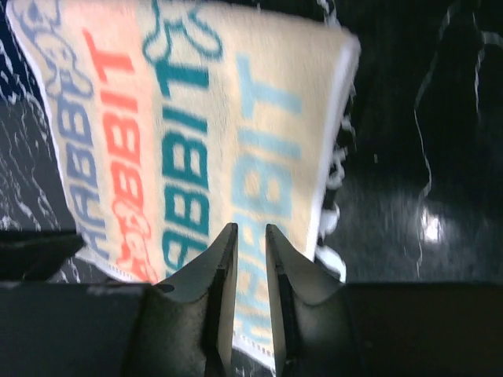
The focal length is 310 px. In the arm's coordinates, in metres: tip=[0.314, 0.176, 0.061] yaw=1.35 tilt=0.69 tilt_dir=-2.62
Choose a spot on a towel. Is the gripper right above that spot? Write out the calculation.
Towel: at (194, 113)
Going straight down, the gripper lands at: (285, 201)
Offset right in the picture: about -0.062 m
Offset up in the picture: about 0.049 m
Picture right, in the arm's axes = (cos(yaw), sin(yaw)) = (cos(1.35), sin(1.35)) = (0.219, 0.976)
Picture up, in the arm's axes = (-sin(yaw), cos(yaw)) = (-0.976, 0.219)
Move = offset right * picture right + offset up * picture up = -0.062 * (0.219, 0.976) + 0.049 * (-0.976, 0.219) = (-0.061, -0.050) m
Target = tip + move = (0.314, 0.176) + (-0.061, -0.050) = (0.253, 0.126) m
Distance to move = sqrt((-0.061)^2 + (-0.050)^2) = 0.079 m
Lined up (within 0.02 m)? 0.079 >= 0.02, so no
